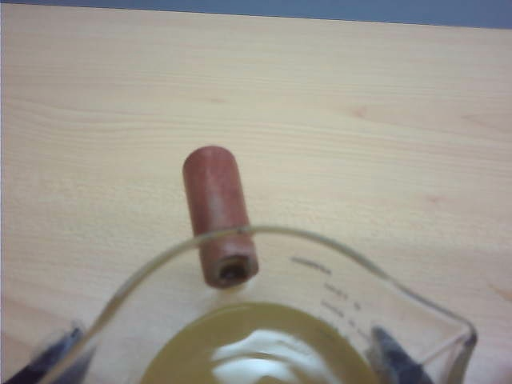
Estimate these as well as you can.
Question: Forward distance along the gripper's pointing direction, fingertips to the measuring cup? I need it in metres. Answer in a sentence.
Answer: Only counting the approach direction, the measuring cup is forward of the fingertip plane by 0.014 m.

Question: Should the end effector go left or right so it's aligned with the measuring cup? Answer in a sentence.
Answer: To grasp the measuring cup, the jaws have to slide right.

